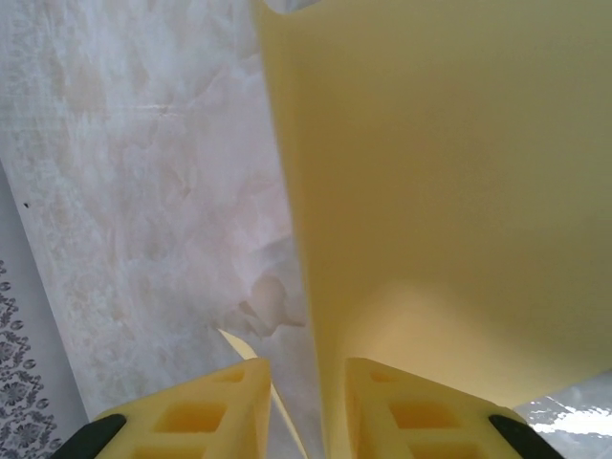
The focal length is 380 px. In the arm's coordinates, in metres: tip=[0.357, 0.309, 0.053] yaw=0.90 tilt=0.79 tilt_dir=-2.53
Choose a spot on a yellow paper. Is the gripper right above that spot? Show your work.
Yellow paper: pixel (445, 124)
Going straight down, the gripper lands at: (398, 318)
Error right in the image: about 0.011 m
Error up in the image: about 0.060 m
Image right, in the arm's axes = (cos(yaw), sin(yaw)) = (cos(0.90), sin(0.90)) = (0.622, 0.783)
Image up, in the arm's axes = (-sin(yaw), cos(yaw)) = (-0.783, 0.622)
Move = error right * image right + error up * image up = 0.011 * (0.622, 0.783) + 0.060 * (-0.783, 0.622) = (-0.040, 0.046) m
New position = tip + move = (0.357, 0.309) + (-0.040, 0.046) = (0.317, 0.355) m
Length of the move = sqrt((-0.040)^2 + 0.046^2) = 0.061 m
Lined up (within 0.02 m)? 0.061 >= 0.02, so no
